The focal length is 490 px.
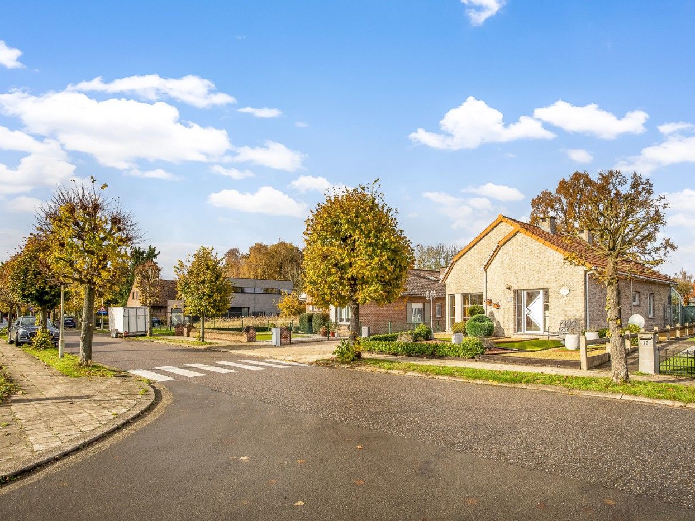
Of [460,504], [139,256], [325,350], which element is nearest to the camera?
[460,504]

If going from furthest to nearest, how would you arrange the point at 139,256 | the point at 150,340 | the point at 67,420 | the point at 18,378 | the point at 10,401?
the point at 139,256, the point at 150,340, the point at 18,378, the point at 10,401, the point at 67,420

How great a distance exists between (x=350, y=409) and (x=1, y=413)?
6.47m

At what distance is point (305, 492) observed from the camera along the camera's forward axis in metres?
5.12

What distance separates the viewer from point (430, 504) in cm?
479

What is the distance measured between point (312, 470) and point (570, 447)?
3564 mm

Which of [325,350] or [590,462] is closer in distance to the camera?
[590,462]

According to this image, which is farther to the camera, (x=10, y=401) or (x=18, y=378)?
(x=18, y=378)

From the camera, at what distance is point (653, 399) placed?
10071 millimetres

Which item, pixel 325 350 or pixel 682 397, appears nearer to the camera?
pixel 682 397

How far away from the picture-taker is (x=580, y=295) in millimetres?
22257

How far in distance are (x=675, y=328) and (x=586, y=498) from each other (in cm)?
2640

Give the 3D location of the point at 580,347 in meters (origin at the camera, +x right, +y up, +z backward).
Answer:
(6.58, -2.46, -13.82)

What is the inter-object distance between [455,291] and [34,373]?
70.5 ft

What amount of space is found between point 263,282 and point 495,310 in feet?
142

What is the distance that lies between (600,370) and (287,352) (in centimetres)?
1300

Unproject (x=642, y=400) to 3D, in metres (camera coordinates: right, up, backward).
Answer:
(6.12, -2.90, -10.14)

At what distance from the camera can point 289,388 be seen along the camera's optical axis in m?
12.2

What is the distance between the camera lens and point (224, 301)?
30.0m

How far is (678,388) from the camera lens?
1072 centimetres

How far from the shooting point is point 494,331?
25.5 meters

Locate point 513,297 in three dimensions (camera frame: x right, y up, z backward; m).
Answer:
(8.55, -1.91, -25.28)

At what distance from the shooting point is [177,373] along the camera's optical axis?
612 inches
